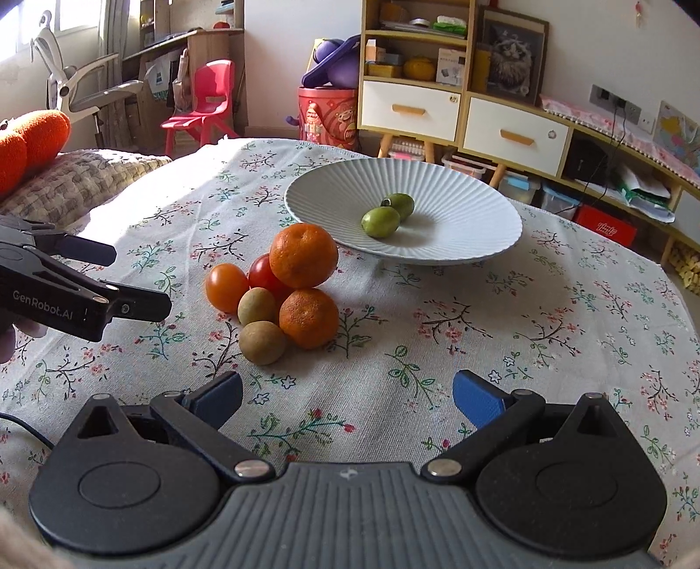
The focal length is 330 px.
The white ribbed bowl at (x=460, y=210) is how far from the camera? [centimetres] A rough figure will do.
30 cm
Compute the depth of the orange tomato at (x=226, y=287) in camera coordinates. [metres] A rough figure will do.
0.20 m
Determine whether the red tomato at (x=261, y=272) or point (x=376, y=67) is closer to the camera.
the red tomato at (x=261, y=272)
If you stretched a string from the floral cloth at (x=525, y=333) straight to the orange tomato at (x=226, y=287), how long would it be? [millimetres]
214 mm
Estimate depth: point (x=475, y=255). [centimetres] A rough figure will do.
22 cm
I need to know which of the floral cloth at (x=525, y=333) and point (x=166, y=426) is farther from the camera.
the floral cloth at (x=525, y=333)
